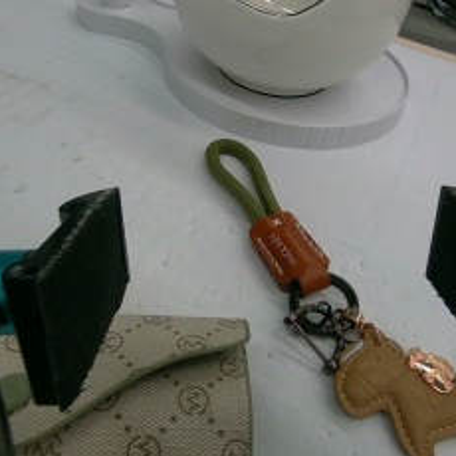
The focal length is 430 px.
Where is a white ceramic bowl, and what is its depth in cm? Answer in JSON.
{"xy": [288, 46], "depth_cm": 21.2}
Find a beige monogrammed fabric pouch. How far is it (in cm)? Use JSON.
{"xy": [157, 419], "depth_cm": 11.2}
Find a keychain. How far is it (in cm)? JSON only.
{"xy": [403, 383], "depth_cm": 14.7}
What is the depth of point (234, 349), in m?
0.129
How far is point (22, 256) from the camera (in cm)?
8.5
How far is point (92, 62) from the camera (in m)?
0.286
